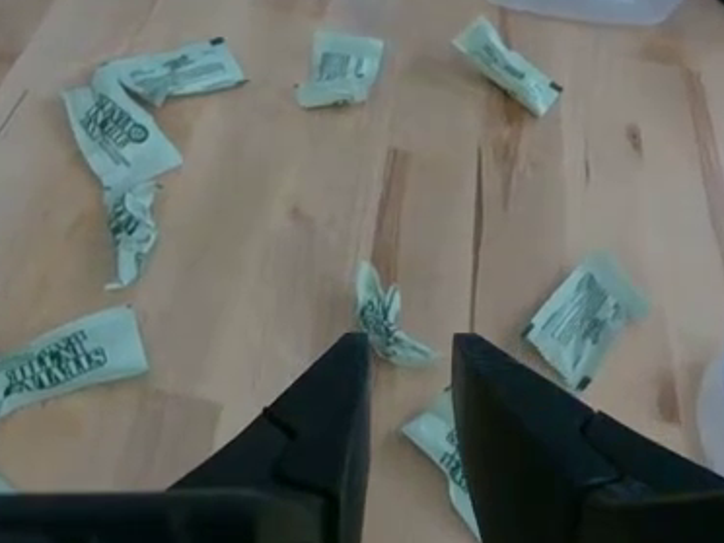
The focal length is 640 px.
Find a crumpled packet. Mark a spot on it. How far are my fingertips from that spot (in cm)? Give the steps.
Where the fingertips would meet: at (425, 366), depth: about 10.9 cm
Crumpled packet: at (388, 320), depth: about 24.6 cm
Ahead = object depth - fingertip depth = 24.6 - 10.9 = 13.7 cm
Right of the fingertips: about -0.1 cm
Down from the fingertips: about 0.5 cm
Distance = sqrt(ahead^2 + right^2 + down^2) = sqrt(13.7^2 + (-0.1)^2 + 0.5^2) = 13.7 cm
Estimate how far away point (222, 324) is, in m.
0.238
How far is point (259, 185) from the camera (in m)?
0.275
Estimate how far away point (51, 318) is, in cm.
22.8
